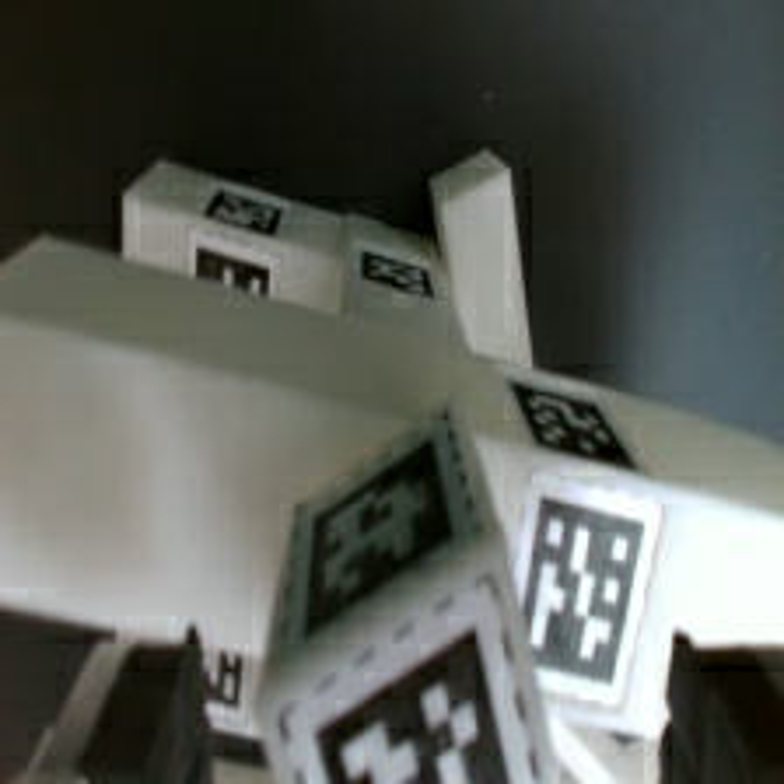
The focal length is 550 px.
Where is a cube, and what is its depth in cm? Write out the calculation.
Position in the image: (397, 652)
Endpoints: (272, 646), (507, 591)
Size in pixels = sqrt((507 - 272)**2 + (646 - 591)**2) = 241 px
True size ~ 3.0 cm
Depth = focal length * true size / size in pixels = 550 * 3.0 / 241 = 6.8 cm
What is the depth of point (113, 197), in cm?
18.2
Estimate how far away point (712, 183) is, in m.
0.194
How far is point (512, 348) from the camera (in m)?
0.167
